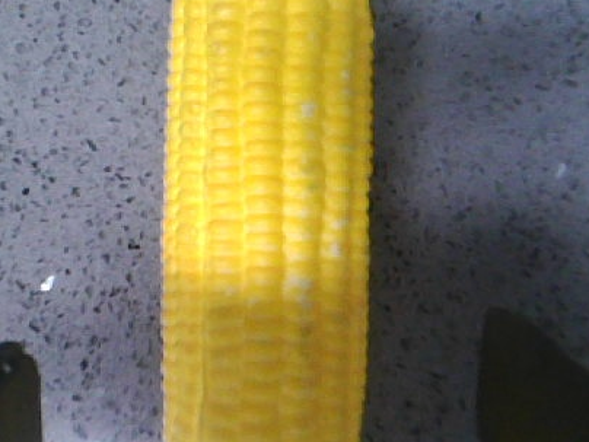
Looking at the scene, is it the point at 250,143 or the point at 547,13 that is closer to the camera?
the point at 250,143

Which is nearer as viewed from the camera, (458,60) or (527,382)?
(527,382)

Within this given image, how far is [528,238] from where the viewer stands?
7.95 inches

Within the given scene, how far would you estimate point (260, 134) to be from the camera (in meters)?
0.151

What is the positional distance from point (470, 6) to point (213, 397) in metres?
0.133

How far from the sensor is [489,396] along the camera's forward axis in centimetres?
11.8

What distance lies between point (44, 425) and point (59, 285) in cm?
3.6

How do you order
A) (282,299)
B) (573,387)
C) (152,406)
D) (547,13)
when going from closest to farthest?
1. (573,387)
2. (282,299)
3. (152,406)
4. (547,13)

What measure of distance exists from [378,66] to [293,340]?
0.091m

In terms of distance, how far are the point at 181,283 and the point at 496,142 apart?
10.1cm

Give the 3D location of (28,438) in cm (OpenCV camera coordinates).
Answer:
(-4.0, 3.3, 10.8)

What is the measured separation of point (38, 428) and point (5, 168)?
3.95 inches

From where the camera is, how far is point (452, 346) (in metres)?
0.197

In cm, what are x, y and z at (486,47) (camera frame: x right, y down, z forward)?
(5.4, -5.0, 20.8)

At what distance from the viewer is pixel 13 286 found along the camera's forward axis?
0.622ft

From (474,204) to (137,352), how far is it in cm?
10.0

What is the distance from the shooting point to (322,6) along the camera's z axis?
0.155 meters

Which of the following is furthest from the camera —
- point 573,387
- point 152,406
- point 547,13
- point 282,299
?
point 547,13

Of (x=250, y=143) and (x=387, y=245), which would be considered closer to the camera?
(x=250, y=143)

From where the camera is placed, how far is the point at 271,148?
151 millimetres

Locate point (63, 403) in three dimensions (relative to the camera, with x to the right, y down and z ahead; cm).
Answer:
(-6.1, 4.8, 18.7)

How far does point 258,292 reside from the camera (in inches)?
5.88

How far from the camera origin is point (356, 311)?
0.523 feet
